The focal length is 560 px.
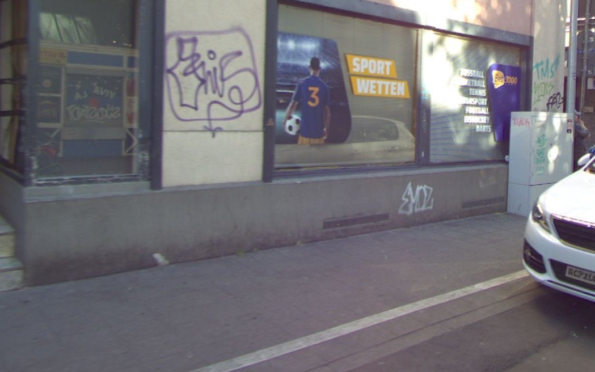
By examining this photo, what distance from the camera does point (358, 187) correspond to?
639cm

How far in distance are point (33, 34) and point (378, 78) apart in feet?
11.7

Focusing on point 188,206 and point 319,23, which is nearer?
point 188,206

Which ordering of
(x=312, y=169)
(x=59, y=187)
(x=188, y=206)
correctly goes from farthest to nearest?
1. (x=312, y=169)
2. (x=188, y=206)
3. (x=59, y=187)

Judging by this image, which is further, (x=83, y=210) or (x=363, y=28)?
(x=363, y=28)

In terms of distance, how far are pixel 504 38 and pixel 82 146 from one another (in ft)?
19.0

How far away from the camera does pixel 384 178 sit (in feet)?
21.5

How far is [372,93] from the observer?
6513mm

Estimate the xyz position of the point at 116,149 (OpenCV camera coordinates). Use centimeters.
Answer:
(-157, -33, 528)

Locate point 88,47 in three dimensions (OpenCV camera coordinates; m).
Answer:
(-1.76, -1.15, 5.05)

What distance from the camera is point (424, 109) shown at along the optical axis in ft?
22.9

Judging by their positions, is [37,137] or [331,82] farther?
[331,82]

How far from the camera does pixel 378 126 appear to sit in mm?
6609

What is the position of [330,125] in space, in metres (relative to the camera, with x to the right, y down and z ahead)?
(0.38, -0.65, 6.22)

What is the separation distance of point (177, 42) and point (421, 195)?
11.3 feet

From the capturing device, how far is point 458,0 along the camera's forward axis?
7.10 metres

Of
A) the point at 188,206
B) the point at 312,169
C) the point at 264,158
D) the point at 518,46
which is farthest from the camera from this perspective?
the point at 518,46

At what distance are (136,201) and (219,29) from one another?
167cm

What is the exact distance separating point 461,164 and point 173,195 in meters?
4.04

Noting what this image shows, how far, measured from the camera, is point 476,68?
759 centimetres

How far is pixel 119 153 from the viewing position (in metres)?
5.30

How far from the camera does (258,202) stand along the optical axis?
5690 millimetres

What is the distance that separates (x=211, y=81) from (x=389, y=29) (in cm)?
244
